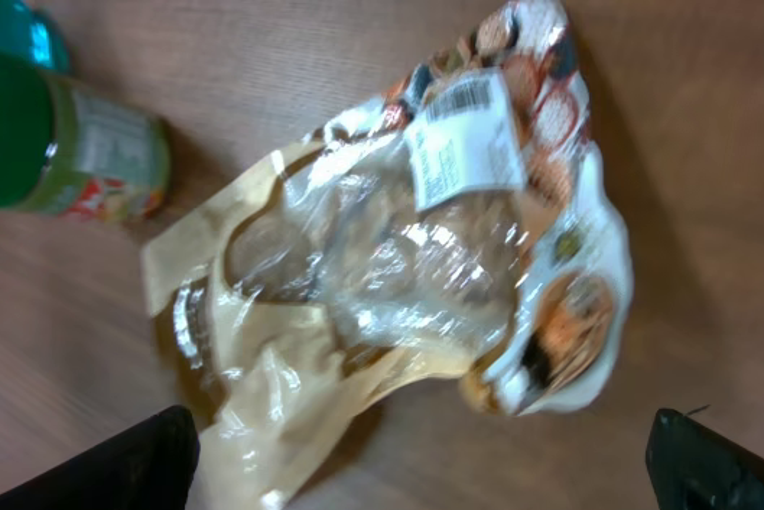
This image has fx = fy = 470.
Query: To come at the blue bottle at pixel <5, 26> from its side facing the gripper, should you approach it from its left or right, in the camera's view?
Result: Right
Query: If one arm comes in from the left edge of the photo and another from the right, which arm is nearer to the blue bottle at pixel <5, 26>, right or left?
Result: Left
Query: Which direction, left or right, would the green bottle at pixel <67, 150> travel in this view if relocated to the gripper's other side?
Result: Right
